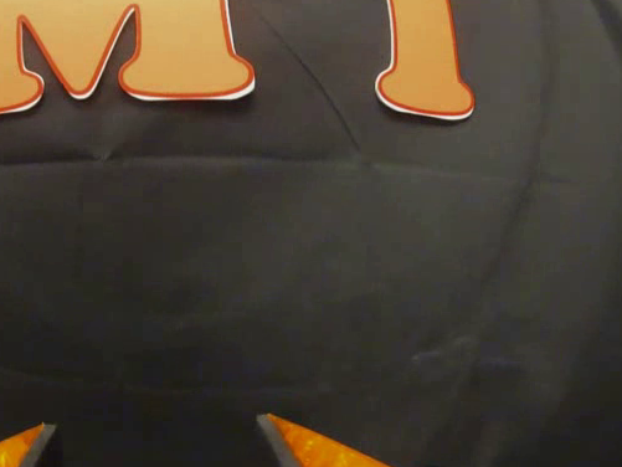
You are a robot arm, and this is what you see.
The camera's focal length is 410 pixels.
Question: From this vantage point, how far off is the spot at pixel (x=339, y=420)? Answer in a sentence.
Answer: The camera is 63 cm from the spot at pixel (x=339, y=420).

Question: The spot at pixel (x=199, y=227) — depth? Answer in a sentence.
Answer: That's 48 cm.

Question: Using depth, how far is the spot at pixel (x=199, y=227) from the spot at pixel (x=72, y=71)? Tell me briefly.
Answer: Roughly 27 cm in a straight line.

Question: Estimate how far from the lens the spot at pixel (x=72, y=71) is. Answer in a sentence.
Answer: It's roughly 39 cm from the lens.

